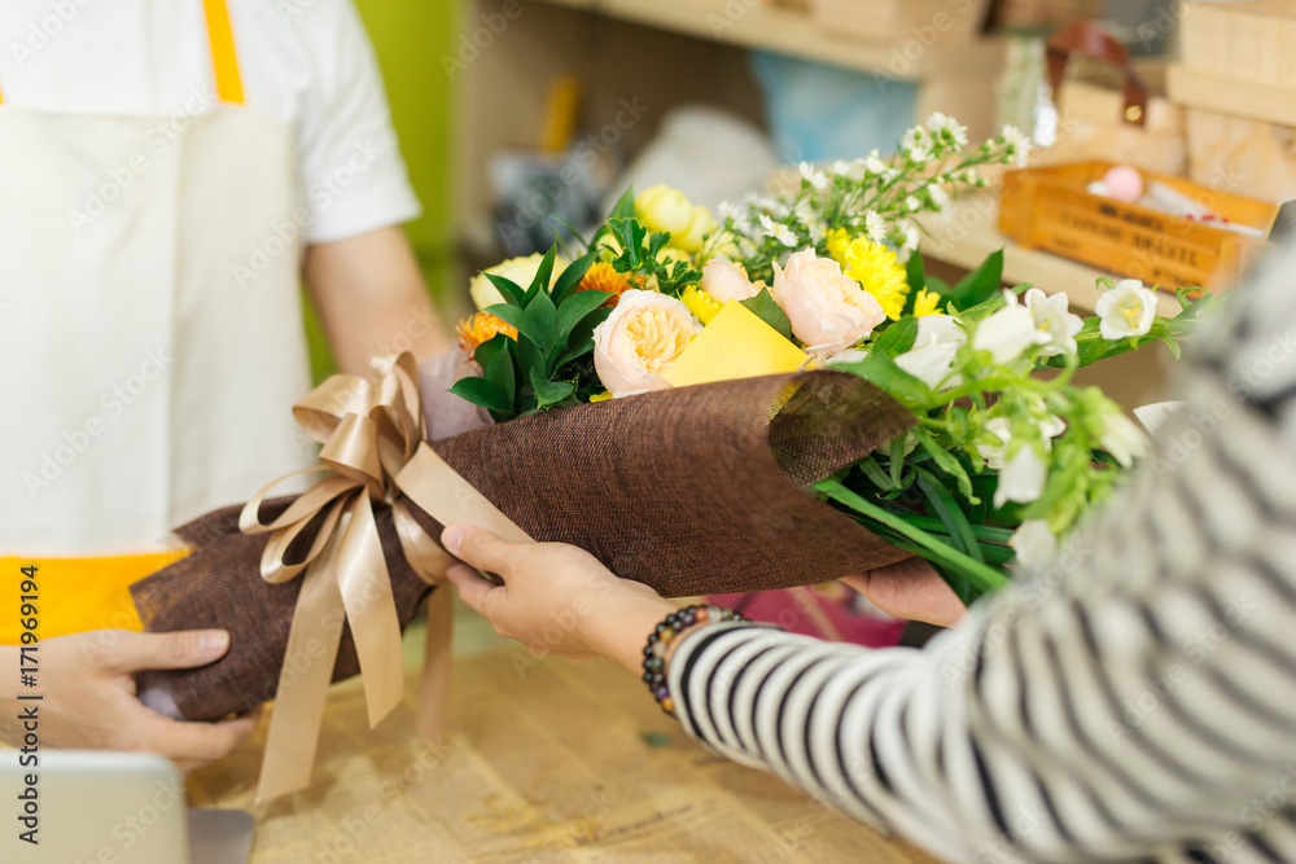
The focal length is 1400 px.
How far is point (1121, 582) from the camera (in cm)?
52.1
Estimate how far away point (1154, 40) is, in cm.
129.3
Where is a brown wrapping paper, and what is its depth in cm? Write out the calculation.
Position in the image: (586, 495)
Edge pixels: (145, 625), (910, 424)
Span in pixels = sqrt((910 - 145)**2 + (625 - 424)**2) = 791 px
True span ~ 41.9 cm
Distance = focal length * true span / span in pixels = 1400 * 41.9 / 791 = 74.2 cm
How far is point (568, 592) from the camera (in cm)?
73.0
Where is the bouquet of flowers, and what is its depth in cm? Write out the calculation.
Position in the image: (677, 434)
Edge pixels: (140, 597), (1205, 302)
Span in pixels = sqrt((1205 - 140)**2 + (597 - 302)**2) = 1105 px
True span ~ 59.9 cm
Distance = focal length * true span / span in pixels = 1400 * 59.9 / 1105 = 75.9 cm
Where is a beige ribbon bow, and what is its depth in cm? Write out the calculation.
Position in the image: (355, 558)
Edge pixels: (301, 788), (406, 352)
Span in pixels = sqrt((406 - 301)**2 + (788 - 352)**2) = 448 px
True span ~ 26.3 cm
Distance = focal length * true span / span in pixels = 1400 * 26.3 / 448 = 82.2 cm
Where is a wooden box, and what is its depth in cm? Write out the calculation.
Position in the image: (1132, 227)
Edge pixels: (1002, 204), (1259, 250)
Span in pixels = sqrt((1259 - 1002)**2 + (250 - 204)**2) = 261 px
True span ~ 18.0 cm
Distance = focal length * true span / span in pixels = 1400 * 18.0 / 261 = 96.6 cm
